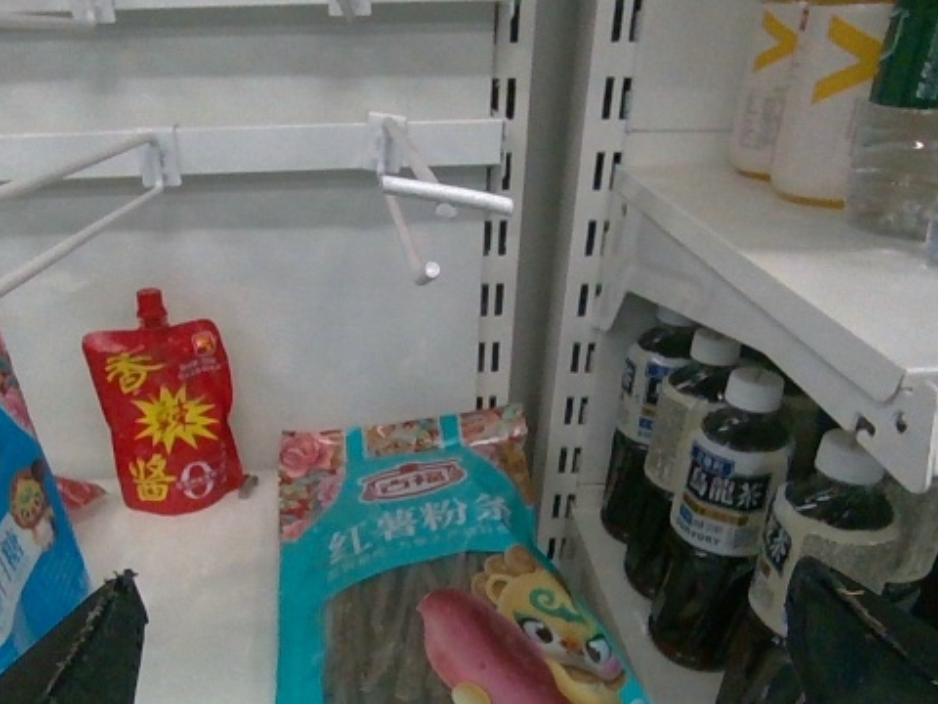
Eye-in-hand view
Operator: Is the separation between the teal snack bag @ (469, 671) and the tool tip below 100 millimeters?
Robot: No.
